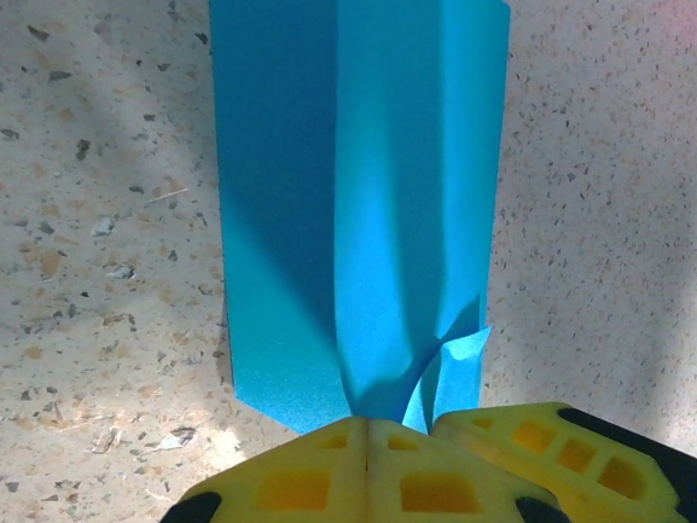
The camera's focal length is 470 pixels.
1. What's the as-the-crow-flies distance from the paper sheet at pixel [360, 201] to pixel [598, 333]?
about 16.7 centimetres
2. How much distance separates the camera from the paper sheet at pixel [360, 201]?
about 11.5 centimetres
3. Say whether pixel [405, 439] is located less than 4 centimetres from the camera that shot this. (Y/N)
N
